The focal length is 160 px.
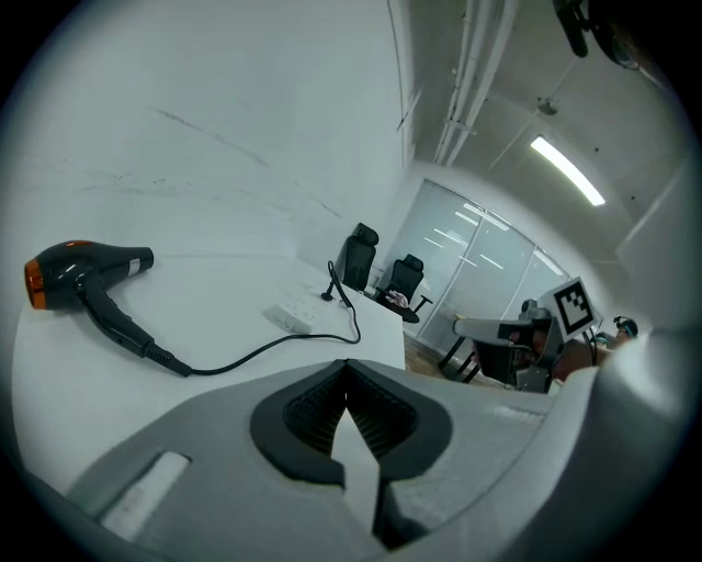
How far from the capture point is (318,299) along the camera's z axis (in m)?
0.44

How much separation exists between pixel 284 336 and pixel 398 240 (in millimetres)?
2450

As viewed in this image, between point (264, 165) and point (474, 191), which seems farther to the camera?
point (474, 191)

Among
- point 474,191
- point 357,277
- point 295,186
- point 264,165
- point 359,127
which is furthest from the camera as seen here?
point 474,191

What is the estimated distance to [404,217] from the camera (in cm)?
238.9

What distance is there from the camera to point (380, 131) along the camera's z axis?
890 mm

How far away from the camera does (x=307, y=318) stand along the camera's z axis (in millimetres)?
325

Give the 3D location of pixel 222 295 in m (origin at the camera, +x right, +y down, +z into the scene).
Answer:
(-0.259, 0.033, 0.289)

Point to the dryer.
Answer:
(82, 269)

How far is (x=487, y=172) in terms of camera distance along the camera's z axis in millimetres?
1955

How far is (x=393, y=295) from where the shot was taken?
83.70 inches

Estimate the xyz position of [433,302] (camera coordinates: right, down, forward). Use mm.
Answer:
(1326, 361, 2422)

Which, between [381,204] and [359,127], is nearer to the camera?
[359,127]

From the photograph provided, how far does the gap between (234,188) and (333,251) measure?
932 mm

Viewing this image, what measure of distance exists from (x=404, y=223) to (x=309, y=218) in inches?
79.47

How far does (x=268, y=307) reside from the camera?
0.34 m

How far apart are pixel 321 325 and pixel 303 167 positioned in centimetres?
57.8

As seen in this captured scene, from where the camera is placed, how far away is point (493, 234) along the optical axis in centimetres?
208.1
